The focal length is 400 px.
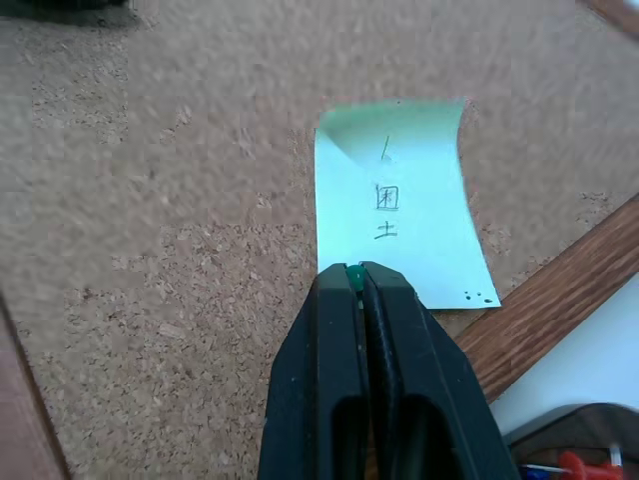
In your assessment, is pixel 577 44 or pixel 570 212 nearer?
pixel 570 212

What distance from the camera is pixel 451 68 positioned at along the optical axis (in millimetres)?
157

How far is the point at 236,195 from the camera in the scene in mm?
123

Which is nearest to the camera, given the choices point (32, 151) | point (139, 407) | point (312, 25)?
point (139, 407)

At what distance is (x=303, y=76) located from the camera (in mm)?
147

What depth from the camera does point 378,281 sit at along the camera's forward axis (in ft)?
0.284

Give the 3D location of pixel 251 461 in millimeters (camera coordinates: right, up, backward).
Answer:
(-15, -53, -94)

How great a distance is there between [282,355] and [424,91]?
12.1cm

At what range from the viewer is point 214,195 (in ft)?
0.403

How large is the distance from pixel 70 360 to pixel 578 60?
0.217m

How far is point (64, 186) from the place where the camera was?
119 mm

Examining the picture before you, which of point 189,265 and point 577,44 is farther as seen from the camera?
point 577,44

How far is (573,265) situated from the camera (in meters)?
0.123

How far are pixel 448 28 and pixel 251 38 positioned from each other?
3.32 inches

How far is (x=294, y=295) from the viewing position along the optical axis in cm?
11.2

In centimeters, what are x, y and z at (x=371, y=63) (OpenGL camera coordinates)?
(2.2, 6.9, -15.3)

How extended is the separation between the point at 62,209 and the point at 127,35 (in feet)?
0.250

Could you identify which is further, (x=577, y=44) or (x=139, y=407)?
(x=577, y=44)

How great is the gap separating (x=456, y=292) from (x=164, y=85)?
12.1cm

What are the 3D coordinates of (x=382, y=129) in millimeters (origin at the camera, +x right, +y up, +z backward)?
(24, 39, -139)

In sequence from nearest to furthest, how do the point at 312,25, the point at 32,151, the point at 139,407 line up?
the point at 139,407 < the point at 32,151 < the point at 312,25

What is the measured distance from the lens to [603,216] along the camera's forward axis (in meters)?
0.134
